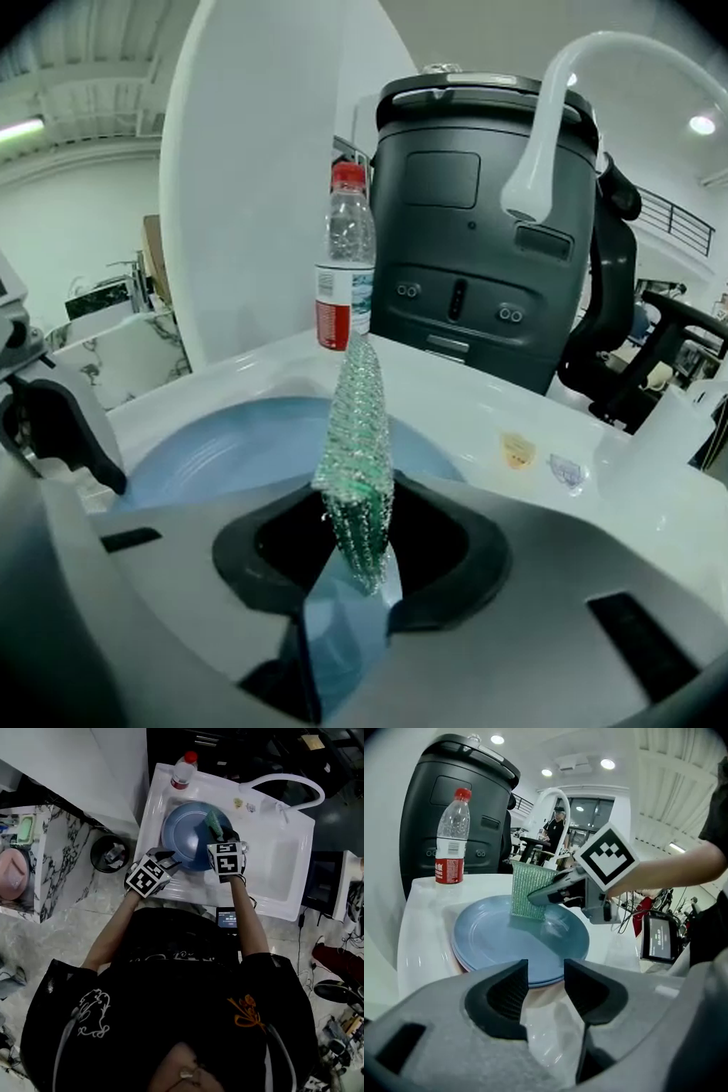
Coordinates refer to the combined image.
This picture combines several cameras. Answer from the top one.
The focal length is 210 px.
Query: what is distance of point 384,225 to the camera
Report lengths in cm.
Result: Its depth is about 45.7 centimeters.
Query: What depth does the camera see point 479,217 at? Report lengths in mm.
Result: Close to 346 millimeters.
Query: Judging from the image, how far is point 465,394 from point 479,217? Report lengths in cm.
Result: Straight line: 36.4 centimeters.
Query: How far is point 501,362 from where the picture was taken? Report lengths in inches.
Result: Its depth is about 17.4 inches.
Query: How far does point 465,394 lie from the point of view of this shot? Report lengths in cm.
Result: About 22.6 centimeters.
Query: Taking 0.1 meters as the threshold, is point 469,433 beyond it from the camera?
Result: yes
